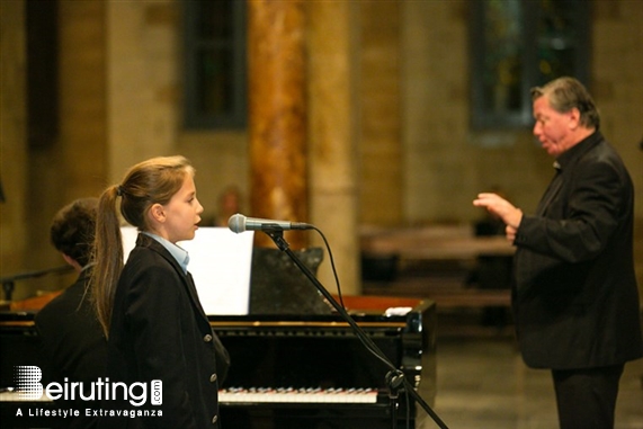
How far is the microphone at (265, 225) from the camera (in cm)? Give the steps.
Edges: (227, 225), (311, 225)
True size across the view ≈ 22.2 cm
Apparent size = 311 - 227 = 84 px
Focal length ≈ 2240 px
Distance = focal length * true size / apparent size = 2240 * 22.2 / 84 = 592.0 cm
